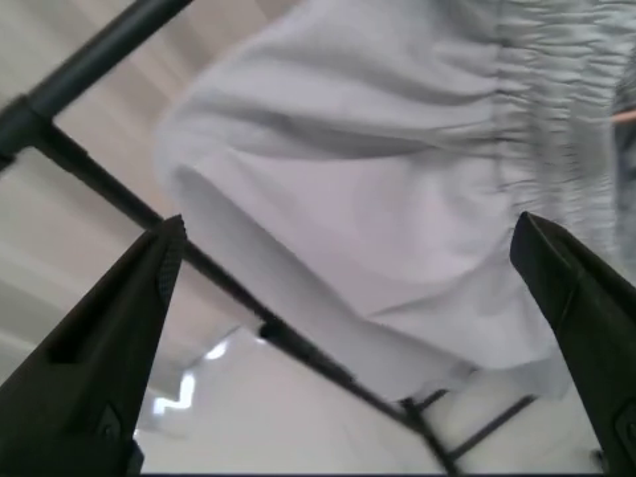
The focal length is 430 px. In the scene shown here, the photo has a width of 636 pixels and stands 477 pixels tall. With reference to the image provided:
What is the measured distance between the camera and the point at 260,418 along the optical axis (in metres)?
1.37

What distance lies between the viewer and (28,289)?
1.16 m

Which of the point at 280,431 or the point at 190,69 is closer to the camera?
the point at 190,69

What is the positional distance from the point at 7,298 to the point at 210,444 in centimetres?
75.3

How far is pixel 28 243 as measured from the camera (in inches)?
41.93

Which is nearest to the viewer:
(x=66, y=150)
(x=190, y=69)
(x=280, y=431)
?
(x=66, y=150)

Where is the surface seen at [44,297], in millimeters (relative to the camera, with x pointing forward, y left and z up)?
(1190, 765, -166)

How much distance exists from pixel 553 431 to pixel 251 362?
93.5 cm

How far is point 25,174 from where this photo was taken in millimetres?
946

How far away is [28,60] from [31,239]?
0.43 metres

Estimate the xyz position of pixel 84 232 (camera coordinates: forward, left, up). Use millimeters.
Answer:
(1083, 593, 15)

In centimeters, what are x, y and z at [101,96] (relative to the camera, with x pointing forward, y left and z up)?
(95.8, 48.6, 32.1)

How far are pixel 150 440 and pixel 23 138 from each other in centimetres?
148.0

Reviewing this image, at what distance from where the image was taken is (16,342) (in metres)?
1.17

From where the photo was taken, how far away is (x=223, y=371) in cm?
154.2

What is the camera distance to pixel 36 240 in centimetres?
107.0

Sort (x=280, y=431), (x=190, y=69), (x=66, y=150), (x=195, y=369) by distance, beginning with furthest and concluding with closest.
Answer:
(x=195, y=369) → (x=280, y=431) → (x=190, y=69) → (x=66, y=150)

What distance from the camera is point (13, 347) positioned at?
118.1 cm

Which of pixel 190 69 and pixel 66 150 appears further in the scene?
pixel 190 69

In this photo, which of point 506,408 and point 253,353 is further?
point 253,353

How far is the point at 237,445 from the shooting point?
1349 mm

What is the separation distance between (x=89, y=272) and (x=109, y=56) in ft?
3.29
